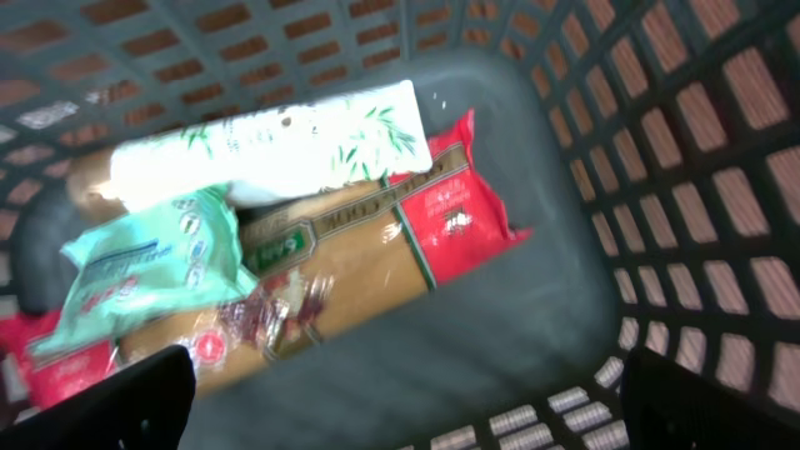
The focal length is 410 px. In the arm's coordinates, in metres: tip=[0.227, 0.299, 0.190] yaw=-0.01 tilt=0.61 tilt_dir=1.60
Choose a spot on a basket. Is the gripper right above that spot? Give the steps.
Basket: at (631, 95)
Spot straight below the gripper: (405, 317)
Error right in the image ≈ 0.104 m
Error up in the image ≈ 0.108 m
Image right, in the arm's axes = (cos(yaw), sin(yaw)) = (cos(-0.01), sin(-0.01)) = (1.000, -0.010)
Image up, in the arm's axes = (-sin(yaw), cos(yaw)) = (0.010, 1.000)
Move = error right · image right + error up · image up = 0.104 · (1.000, -0.010) + 0.108 · (0.010, 1.000) = (0.105, 0.107) m
New position = tip + move = (0.227, 0.299) + (0.105, 0.107) = (0.332, 0.406) m
Length of the move = √(0.105² + 0.107²) = 0.150 m
Lined up (within 0.02 m)? 0.150 ≥ 0.02, so no
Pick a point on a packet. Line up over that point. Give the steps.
Packet: at (156, 260)
Spot straight below the gripper: (405, 317)
Error right in the image ≈ -0.136 m
Error up in the image ≈ 0.032 m
Image right, in the arm's axes = (cos(yaw), sin(yaw)) = (cos(-0.01), sin(-0.01)) = (1.000, -0.010)
Image up, in the arm's axes = (-sin(yaw), cos(yaw)) = (0.010, 1.000)
Move = error right · image right + error up · image up = -0.136 · (1.000, -0.010) + 0.032 · (0.010, 1.000) = (-0.136, 0.033) m
New position = tip + move = (0.227, 0.299) + (-0.136, 0.033) = (0.091, 0.332) m
Length of the move = √((-0.136)² + 0.033²) = 0.140 m
Already lined up (within 0.02 m)? 0.140 ≥ 0.02, so no
